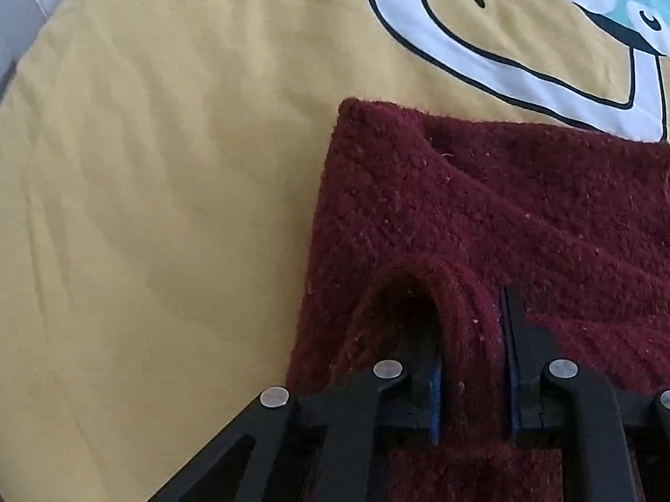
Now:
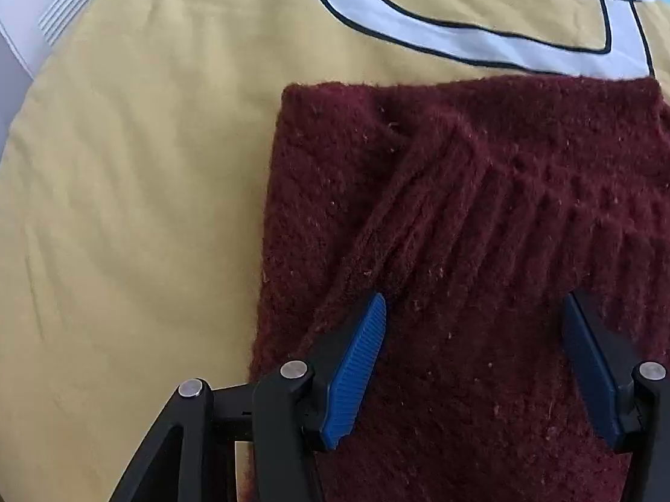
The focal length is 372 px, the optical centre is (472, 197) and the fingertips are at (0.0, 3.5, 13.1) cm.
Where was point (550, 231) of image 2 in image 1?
[567, 281]
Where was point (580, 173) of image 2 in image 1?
[594, 225]
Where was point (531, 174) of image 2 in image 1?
[554, 221]
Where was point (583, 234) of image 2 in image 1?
[592, 286]
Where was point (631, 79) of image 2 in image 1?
[649, 143]
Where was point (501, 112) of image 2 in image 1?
[535, 159]
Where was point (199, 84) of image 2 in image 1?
[238, 69]
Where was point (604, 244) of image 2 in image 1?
[608, 292]
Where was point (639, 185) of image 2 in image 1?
[640, 241]
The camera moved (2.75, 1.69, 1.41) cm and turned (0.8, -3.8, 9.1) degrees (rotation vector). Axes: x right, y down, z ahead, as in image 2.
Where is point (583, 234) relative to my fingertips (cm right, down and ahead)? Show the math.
In image 1: (592, 286)
Lens distortion: too large to triangulate
Depth ≈ 13.8 cm
Right of the camera = (x − centre x) × depth ÷ focal length = (583 − 472) × 13.8 ÷ 372 = 4.1 cm
Down from the camera = (y − centre y) × depth ÷ focal length = (234 − 197) × 13.8 ÷ 372 = 1.4 cm
From the fingertips = (right, down, depth) − fingertips = (4.1, 1.4, 13.8) − (0.0, 3.5, 13.1) = (4.1, -2.1, 0.7) cm
Would closing now pinch that exact spot? no
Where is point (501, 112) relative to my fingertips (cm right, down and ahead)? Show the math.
In image 1: (535, 159)
Lens distortion: small
Corrected for the turn = (535, 159) rotated by (-0.8, 3.8, -9.1) degrees = (554, 152)
Parallax in x = 554 − 501 = 53 px
Pixels from centre = 554 − 472 = 82 px
Depth = (focal length × move right − pixels from centre × move ahead) ÷ parallax = (372 × 2.75 − 82 × 1.41) ÷ 53 = (1023 − 115.62) ÷ 53 = 907.38 ÷ 53 = 17.1 cm
Right of the camera = (x − centre x) × depth ÷ focal length = (501 − 472) × 17.1 ÷ 372 = 1.3 cm
Down from the camera = (y − centre y) × depth ÷ focal length = (112 − 197) × 17.1 ÷ 372 = -3.9 cm
From the fingertips = (right, down, depth) − fingertips = (1.3, -3.9, 17.1) − (0.0, 3.5, 13.1) = (1.3, -7.4, 4.0) cm
Would closing now pinch that exact spot? no
